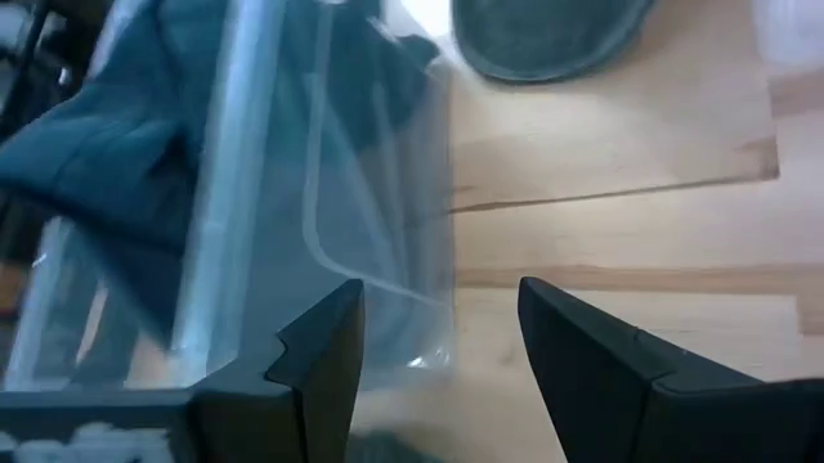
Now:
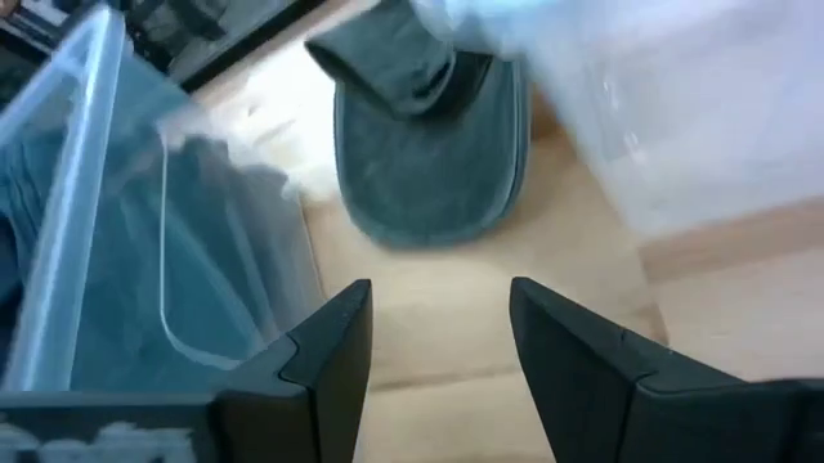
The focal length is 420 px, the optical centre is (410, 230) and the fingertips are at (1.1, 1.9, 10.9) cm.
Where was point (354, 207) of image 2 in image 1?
[463, 43]
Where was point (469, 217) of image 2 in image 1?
[582, 49]
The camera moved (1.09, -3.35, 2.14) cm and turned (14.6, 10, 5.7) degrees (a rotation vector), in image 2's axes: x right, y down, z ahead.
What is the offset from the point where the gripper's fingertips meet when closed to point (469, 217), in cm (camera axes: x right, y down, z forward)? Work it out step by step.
Match in image 1: (582, 49)
Lens distortion: small
With the camera's turn undone = (582, 49) rotated by (-14.6, -10, -5.7) degrees = (481, 161)
Disparity in y = 161 - 217 = -56 px
Pixels from centre = 161 - 230 = -69 px
Depth = (focal length * move down - pixels from centre * move ahead) / disparity = (420 * (-3.35) - (-69) * 2.14) / (-56) = (-1407 - (-147.66)) / (-56) = -1259.34 / (-56) = 22.5 cm
Right of the camera = (x - centre x) * depth / focal length = (469 - 410) * 22.5 / 420 = 3.2 cm
Down from the camera = (y - centre y) * depth / focal length = (217 - 230) * 22.5 / 420 = -0.7 cm
From the fingertips = (right, down, depth) - fingertips = (3.2, -0.7, 22.5) - (1.1, 1.9, 10.9) = (2.1, -2.6, 11.6) cm
Between the fingers? no
